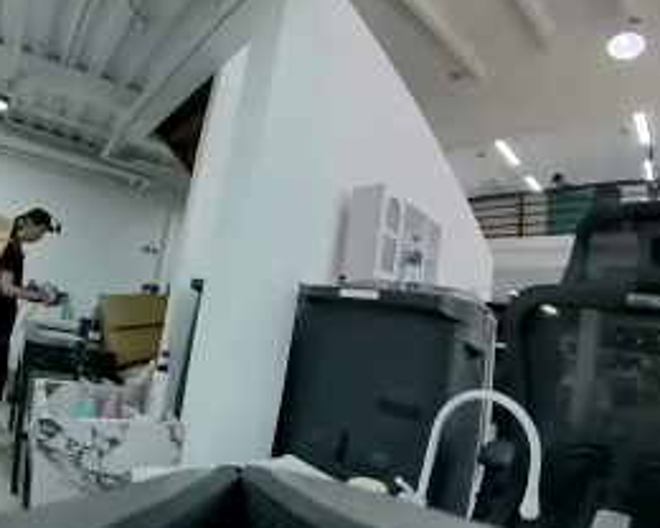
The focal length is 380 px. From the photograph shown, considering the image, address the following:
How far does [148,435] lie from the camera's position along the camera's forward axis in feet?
3.37

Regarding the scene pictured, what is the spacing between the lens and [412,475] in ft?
2.98

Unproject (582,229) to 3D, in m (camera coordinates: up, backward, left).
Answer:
(0.065, -0.694, -0.479)

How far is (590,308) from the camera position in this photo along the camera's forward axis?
63.9 cm

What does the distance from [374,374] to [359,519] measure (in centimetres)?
95.7

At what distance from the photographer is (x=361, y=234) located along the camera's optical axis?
8.231 feet

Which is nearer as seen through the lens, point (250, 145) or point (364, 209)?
point (250, 145)

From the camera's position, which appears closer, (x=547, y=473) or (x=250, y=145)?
(x=547, y=473)

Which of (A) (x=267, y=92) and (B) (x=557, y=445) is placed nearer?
(B) (x=557, y=445)

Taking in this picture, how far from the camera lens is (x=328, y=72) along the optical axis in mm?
1344

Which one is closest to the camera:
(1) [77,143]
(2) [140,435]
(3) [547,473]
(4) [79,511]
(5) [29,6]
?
(4) [79,511]

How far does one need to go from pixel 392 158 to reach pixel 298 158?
5.729 ft

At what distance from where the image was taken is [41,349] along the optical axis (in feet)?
5.37

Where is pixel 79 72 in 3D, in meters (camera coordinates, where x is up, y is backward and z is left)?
(1.596, -2.468, 1.930)

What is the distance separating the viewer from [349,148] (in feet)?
8.20

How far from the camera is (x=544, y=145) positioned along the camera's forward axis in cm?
490.3

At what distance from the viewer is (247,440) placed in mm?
1093

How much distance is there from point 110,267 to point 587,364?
4210 millimetres

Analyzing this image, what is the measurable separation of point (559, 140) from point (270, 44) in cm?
484.2

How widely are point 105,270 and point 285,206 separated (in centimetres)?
339.4

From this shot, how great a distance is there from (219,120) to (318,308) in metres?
1.38

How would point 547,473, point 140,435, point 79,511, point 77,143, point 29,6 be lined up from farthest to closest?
point 77,143 > point 29,6 > point 140,435 > point 547,473 > point 79,511

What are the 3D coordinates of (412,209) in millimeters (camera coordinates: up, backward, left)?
(391, -2807, -599)
